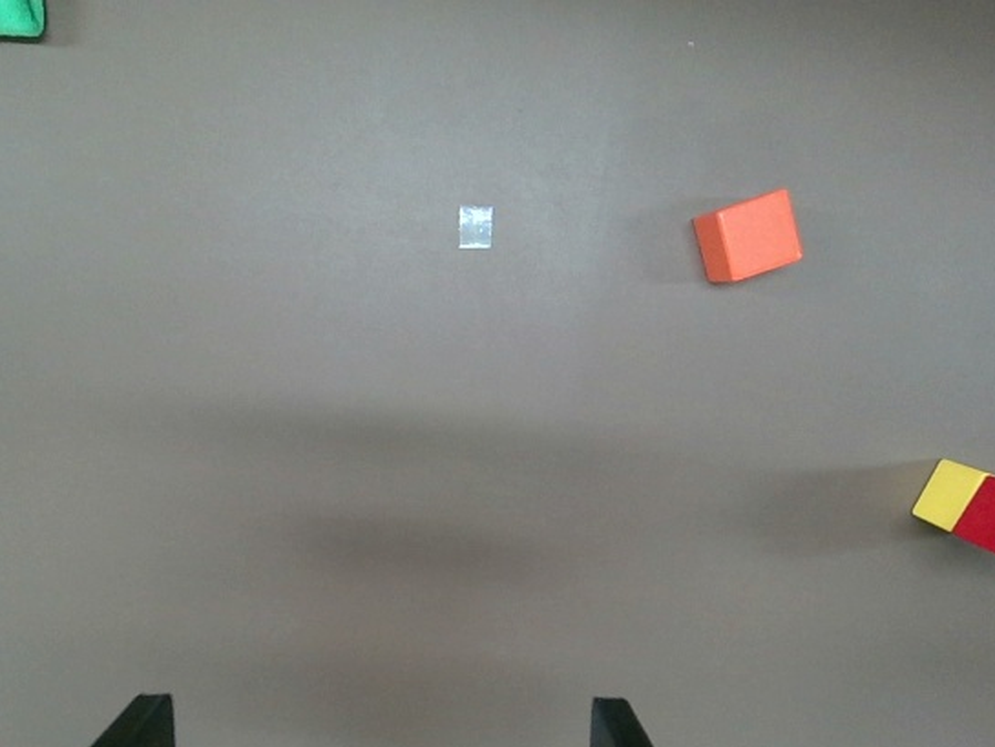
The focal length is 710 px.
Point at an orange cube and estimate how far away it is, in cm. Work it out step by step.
Location: (745, 236)
Endpoints: (737, 204), (760, 275)
Apparent size = √((760 − 737)² + (275 − 204)²) = 75 px
Physical size ≈ 5.1 cm
Distance = focal length × physical size ÷ apparent size = 710 × 5.1 ÷ 75 = 48.3 cm
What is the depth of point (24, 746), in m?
0.636
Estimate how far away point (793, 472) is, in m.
0.564
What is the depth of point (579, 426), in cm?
56.0
